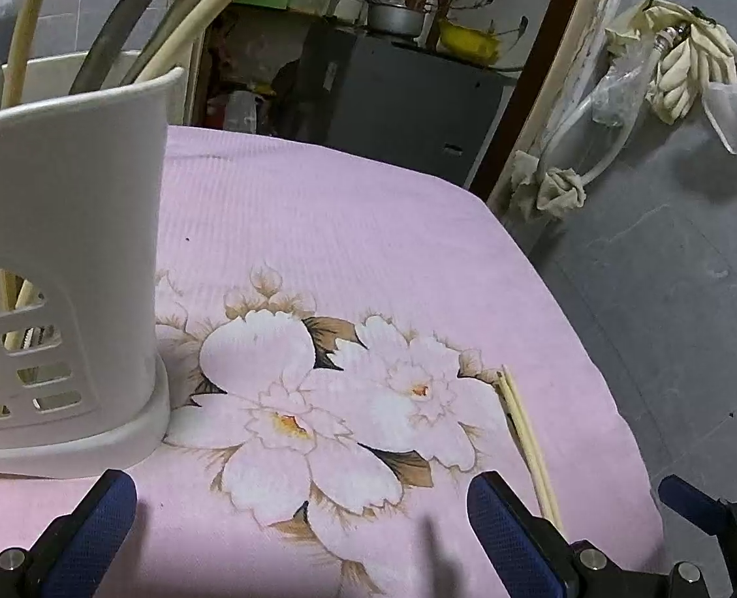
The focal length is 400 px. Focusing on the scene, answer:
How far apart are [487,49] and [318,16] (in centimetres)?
85.6

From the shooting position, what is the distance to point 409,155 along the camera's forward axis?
113.3cm

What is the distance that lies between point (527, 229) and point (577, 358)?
68.2 cm

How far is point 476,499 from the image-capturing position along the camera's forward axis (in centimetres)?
10.4

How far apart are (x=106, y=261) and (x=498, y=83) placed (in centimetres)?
125.6

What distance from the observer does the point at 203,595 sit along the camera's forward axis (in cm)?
9.2

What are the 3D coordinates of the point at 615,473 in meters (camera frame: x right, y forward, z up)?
(0.164, 0.204, -0.101)

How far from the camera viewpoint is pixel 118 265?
3.02 inches

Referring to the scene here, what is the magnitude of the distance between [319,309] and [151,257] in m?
0.122

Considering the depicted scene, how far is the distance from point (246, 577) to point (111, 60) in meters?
0.154

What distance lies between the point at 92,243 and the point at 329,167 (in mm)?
314

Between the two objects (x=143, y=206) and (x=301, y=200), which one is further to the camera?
(x=301, y=200)

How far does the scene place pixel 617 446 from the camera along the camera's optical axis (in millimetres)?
225

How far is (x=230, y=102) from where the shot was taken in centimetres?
137.4

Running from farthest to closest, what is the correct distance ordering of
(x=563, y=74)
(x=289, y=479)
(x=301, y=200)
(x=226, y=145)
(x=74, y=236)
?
1. (x=563, y=74)
2. (x=226, y=145)
3. (x=301, y=200)
4. (x=289, y=479)
5. (x=74, y=236)

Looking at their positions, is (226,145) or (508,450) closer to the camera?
(508,450)

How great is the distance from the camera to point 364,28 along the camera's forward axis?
1223 millimetres

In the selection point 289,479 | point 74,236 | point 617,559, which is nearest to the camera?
point 74,236

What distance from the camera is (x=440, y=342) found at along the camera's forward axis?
0.755 ft

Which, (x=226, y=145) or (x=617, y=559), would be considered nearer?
(x=617, y=559)

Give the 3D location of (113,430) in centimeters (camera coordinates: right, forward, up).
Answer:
(-8.3, 10.7, -4.1)

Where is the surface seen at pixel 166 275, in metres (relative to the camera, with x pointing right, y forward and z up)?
(-0.103, 0.189, 0.015)

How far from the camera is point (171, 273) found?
0.626 ft
